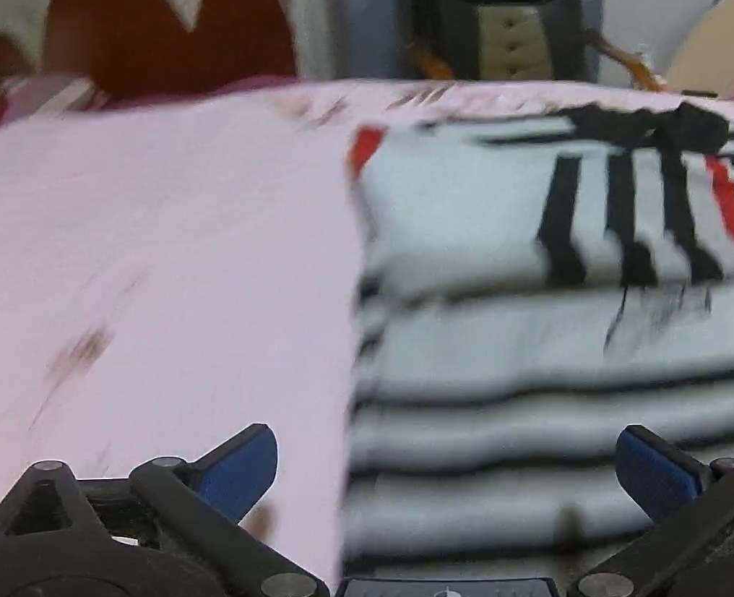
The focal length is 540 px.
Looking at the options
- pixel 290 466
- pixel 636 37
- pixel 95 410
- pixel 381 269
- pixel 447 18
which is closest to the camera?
pixel 290 466

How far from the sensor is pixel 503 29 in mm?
1274

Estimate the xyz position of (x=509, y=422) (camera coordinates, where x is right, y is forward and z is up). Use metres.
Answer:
(0.055, 0.203, -0.049)

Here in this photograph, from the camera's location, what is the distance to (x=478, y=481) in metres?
0.18

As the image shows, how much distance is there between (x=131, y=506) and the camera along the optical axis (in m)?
0.09

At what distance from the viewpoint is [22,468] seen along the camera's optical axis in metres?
0.21

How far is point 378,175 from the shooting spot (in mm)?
349

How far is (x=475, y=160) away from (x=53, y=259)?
0.999ft

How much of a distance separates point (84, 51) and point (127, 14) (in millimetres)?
222

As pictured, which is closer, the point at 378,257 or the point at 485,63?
the point at 378,257

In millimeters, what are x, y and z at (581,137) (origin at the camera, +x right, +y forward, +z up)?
(168, 395, 130)

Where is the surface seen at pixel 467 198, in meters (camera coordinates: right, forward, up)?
(0.060, 0.325, 0.062)

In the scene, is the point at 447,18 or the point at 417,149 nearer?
the point at 417,149

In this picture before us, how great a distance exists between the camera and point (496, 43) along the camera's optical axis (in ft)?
4.22

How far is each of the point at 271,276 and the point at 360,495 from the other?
0.15 metres

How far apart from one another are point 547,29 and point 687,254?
1281 millimetres

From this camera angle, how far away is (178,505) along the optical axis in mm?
86

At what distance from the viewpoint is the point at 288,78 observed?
1.64m

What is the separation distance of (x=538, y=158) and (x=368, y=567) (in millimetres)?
305

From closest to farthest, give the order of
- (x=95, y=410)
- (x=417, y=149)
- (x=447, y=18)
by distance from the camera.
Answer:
(x=95, y=410) → (x=417, y=149) → (x=447, y=18)

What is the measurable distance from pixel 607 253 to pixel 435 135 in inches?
7.28

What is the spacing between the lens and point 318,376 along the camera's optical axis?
0.785 feet

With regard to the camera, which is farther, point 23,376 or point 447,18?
point 447,18
